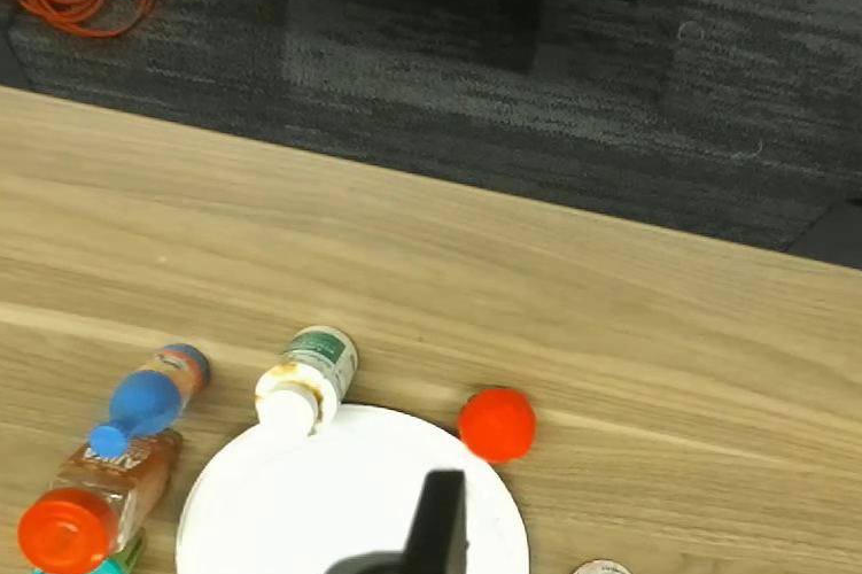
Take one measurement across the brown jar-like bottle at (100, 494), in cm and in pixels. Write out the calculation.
True size ≈ 5.0 cm
Edges: (62, 464), (139, 525)
Apparent size = √((139 - 62)² + (525 - 464)²) = 98 px
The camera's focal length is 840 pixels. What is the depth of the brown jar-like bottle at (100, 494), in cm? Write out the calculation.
Distance = focal length × true size / apparent size = 840 × 5.0 / 98 = 42.9 cm
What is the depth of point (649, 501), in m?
0.551
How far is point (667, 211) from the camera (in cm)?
140.0
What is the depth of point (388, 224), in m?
0.487
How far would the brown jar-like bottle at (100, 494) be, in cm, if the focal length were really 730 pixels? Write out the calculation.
Distance = focal length × true size / apparent size = 730 × 5.0 / 98 = 37.2 cm
